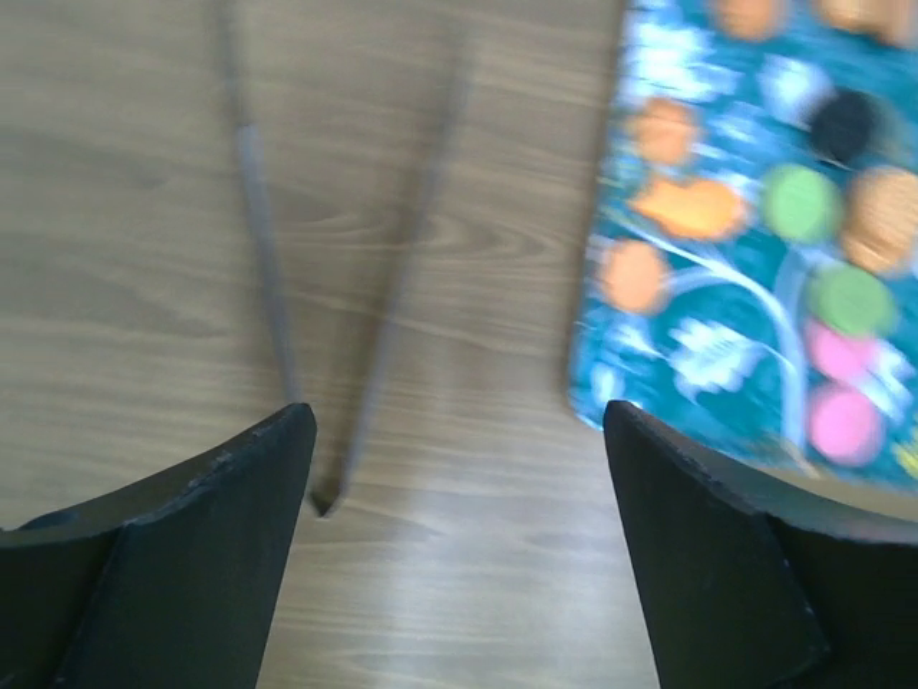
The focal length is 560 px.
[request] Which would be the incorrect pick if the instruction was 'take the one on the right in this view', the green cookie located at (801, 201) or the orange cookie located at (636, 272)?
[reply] the orange cookie
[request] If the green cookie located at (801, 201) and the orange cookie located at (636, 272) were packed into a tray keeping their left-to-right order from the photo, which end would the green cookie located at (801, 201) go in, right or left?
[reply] right
